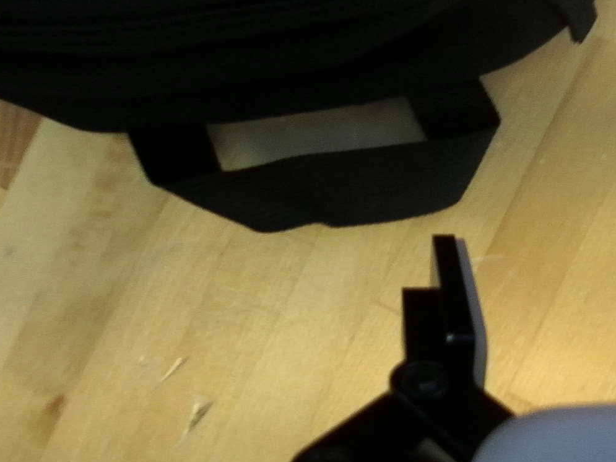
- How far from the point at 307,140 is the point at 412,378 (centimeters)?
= 14.4
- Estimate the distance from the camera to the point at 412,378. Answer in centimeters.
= 10.5
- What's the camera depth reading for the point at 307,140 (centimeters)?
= 23.5
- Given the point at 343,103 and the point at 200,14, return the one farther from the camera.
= point at 343,103
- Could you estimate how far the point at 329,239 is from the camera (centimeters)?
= 23.4
